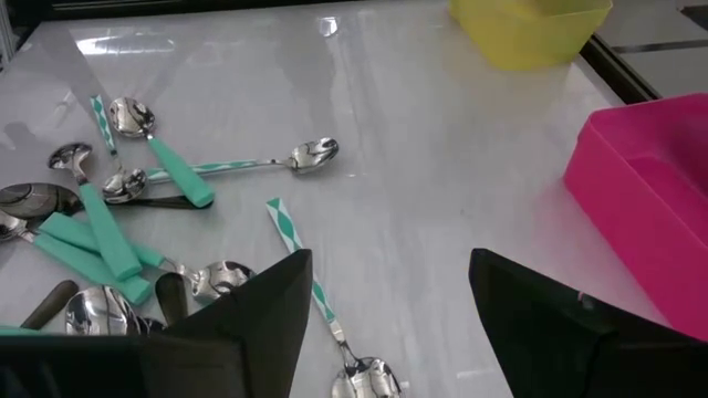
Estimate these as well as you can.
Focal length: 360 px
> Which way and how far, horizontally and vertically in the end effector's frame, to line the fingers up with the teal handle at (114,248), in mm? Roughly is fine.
191 millimetres to the left, 70 millimetres down
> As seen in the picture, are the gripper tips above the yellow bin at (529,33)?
no
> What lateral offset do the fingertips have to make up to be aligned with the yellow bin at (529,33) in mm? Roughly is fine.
181 millimetres to the right
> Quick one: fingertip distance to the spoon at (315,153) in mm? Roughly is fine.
233 millimetres
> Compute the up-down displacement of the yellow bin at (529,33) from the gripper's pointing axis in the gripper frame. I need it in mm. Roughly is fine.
92 millimetres up
